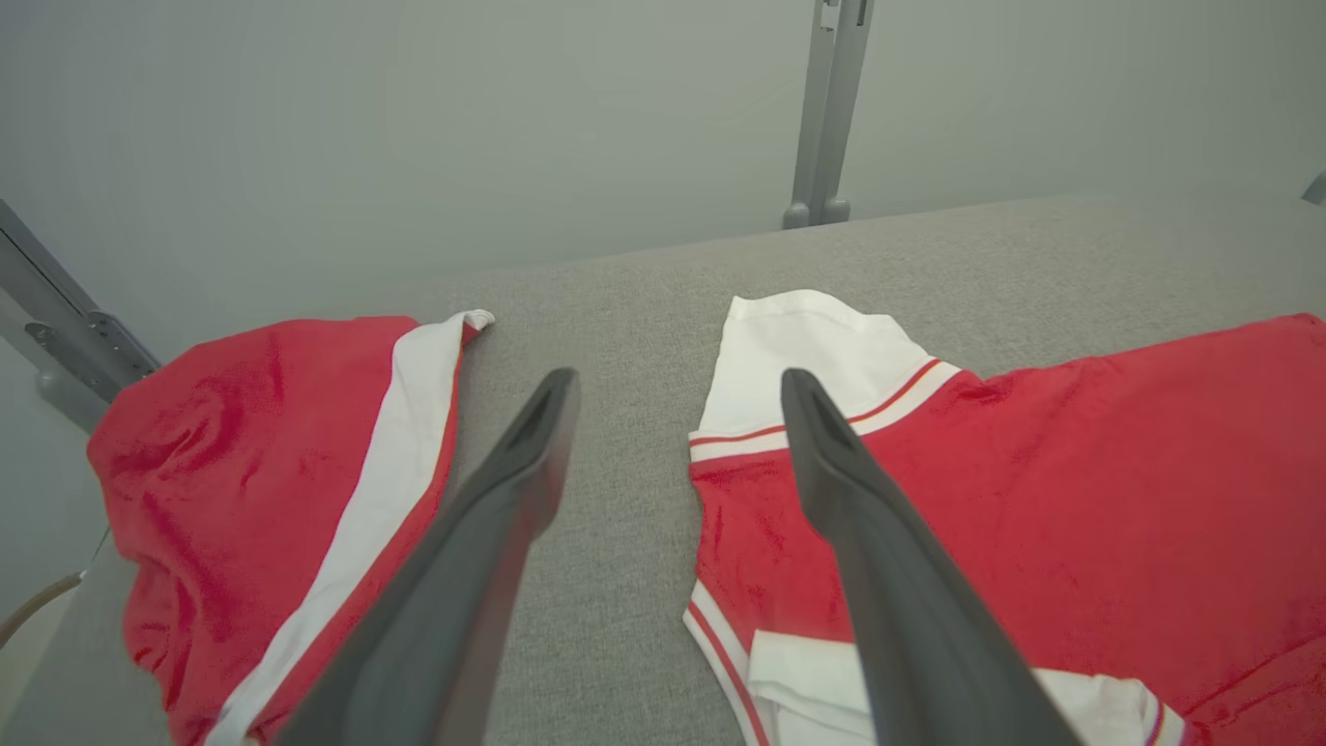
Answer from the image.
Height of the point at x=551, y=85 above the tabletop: 4.8 centimetres
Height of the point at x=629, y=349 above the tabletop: 0.0 centimetres
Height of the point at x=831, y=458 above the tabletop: 15.8 centimetres
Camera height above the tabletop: 22.9 centimetres
